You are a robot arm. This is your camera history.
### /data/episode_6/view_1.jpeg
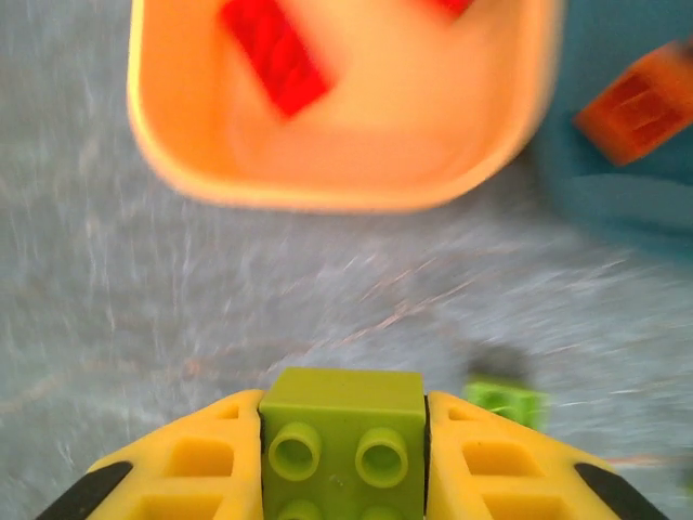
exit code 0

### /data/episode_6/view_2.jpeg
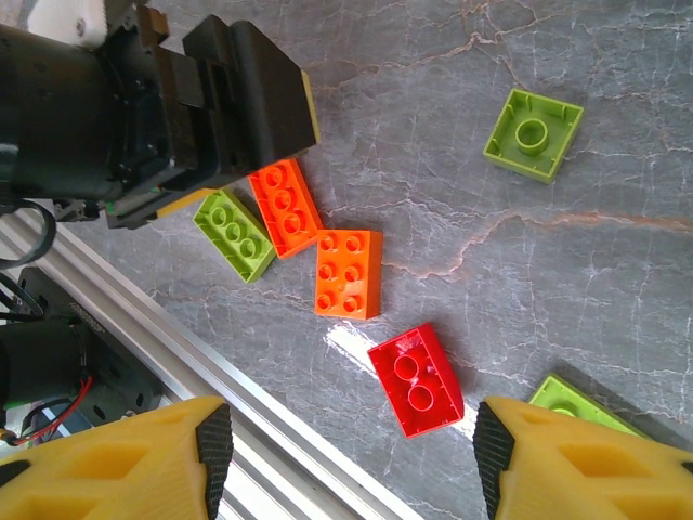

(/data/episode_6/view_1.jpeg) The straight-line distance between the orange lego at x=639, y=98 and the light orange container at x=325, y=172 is 144 millimeters.
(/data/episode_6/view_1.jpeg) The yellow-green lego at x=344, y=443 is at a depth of 76 millimeters.
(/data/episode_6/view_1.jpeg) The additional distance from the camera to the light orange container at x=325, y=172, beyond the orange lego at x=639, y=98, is 47 millimeters.
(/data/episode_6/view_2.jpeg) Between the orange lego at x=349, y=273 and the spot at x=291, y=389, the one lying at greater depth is the spot at x=291, y=389.
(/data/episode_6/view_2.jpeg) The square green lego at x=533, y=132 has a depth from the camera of 190 millimeters.
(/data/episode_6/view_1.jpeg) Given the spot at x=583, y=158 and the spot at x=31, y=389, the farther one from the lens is the spot at x=31, y=389.
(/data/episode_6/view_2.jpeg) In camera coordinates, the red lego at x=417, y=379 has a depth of 211 millimeters.
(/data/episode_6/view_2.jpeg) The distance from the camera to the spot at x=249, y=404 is 284 millimeters.
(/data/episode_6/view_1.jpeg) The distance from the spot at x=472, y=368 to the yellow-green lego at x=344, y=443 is 150 millimeters.
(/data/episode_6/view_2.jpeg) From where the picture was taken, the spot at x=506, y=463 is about 77 millimeters away.
